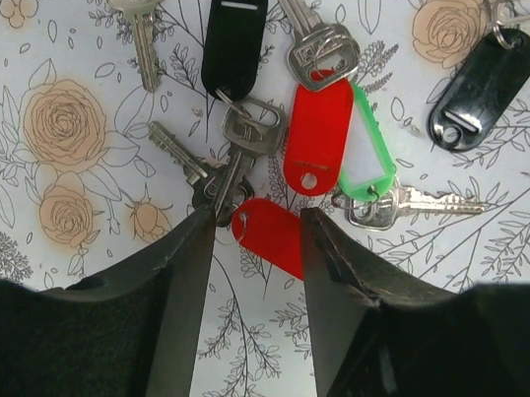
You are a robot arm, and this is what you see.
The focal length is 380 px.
(1) Moving leftward in the image from the black key at (236, 22), is the gripper heading toward or away from the red key at (322, 113)?
Solution: Away from
(2) If a finger tracing straight across the picture must touch the black key at (236, 22) before the red key at (322, 113), does it start from the left or right?
Solution: Left
(3) If the robot must leave behind whichever item appears nearer the bottom of the photo, which of the black key at (236, 22) or the red key at (322, 113) does it take?
Solution: The black key
